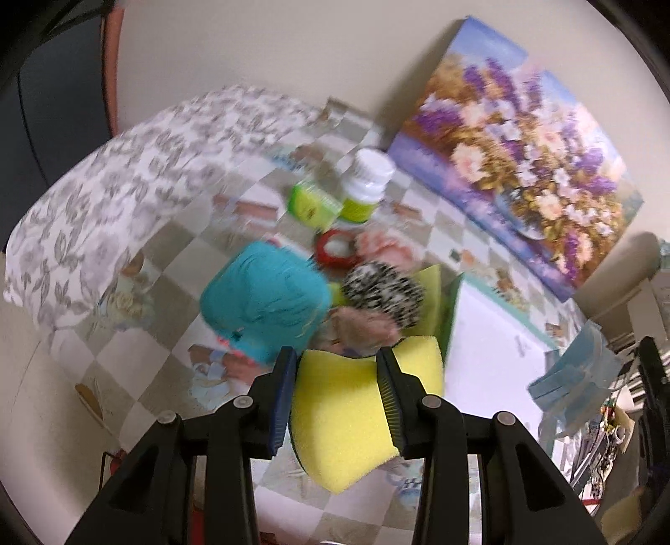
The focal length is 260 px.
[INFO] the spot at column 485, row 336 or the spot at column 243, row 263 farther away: The spot at column 485, row 336.
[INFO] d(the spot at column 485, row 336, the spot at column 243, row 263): 33.7 cm.
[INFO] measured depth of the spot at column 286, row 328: 16.5 cm.
